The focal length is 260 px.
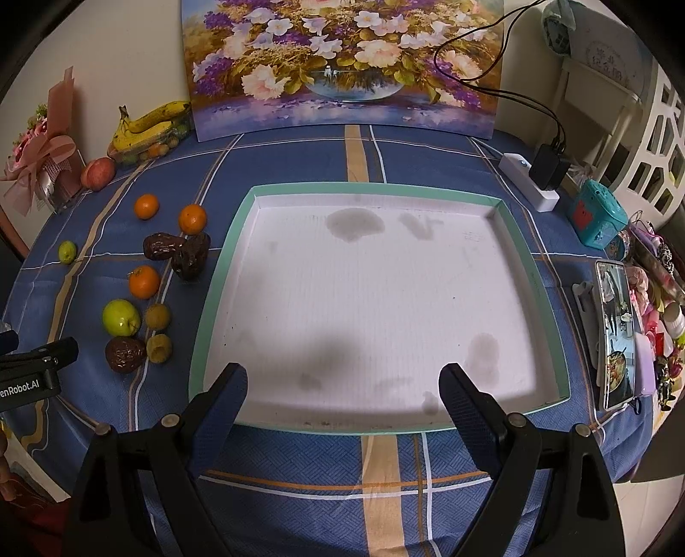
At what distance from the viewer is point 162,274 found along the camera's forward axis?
23.7 cm

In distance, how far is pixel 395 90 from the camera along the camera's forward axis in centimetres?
34.9

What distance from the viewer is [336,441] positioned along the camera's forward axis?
16.1 centimetres

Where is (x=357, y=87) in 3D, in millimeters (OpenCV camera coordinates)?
(28, -355, 348)

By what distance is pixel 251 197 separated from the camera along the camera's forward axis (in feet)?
0.85

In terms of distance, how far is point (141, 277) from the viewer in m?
0.20

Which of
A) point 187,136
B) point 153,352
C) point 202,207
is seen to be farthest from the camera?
point 187,136

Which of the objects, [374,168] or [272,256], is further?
[374,168]

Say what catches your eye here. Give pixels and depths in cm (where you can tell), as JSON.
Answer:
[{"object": "flower painting", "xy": [343, 64]}, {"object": "power strip", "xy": [528, 184], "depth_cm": 29.8}, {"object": "green apple", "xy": [121, 317], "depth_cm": 18.0}]

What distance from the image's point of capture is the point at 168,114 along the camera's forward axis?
1.124ft

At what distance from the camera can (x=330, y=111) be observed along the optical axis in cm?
38.2

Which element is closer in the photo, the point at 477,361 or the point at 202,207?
the point at 477,361

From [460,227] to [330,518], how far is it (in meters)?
0.30

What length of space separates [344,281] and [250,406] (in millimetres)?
129

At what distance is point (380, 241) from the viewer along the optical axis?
0.25m

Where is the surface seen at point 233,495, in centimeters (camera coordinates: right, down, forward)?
(-7.6, 14.2, 13.2)

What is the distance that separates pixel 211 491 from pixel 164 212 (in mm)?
334

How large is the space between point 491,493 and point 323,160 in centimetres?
36.9
